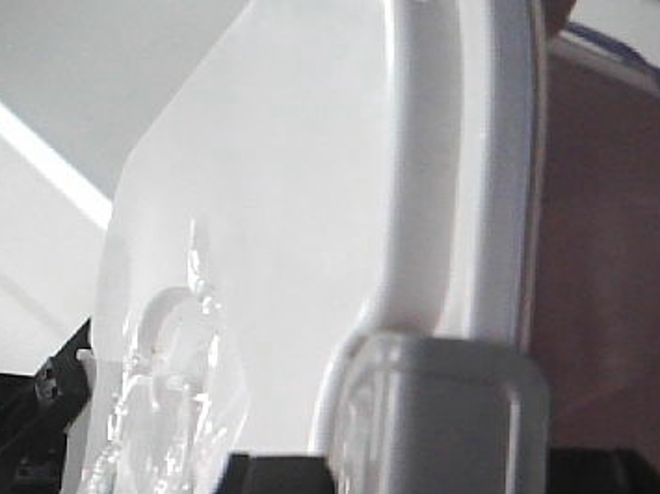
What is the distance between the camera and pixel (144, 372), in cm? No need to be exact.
23 centimeters
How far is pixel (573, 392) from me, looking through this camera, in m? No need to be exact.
0.15 meters
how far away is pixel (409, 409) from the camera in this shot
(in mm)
100 millimeters
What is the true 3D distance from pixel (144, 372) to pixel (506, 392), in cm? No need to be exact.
15 centimeters
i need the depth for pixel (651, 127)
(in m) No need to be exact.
0.17 meters
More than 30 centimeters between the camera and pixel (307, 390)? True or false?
False
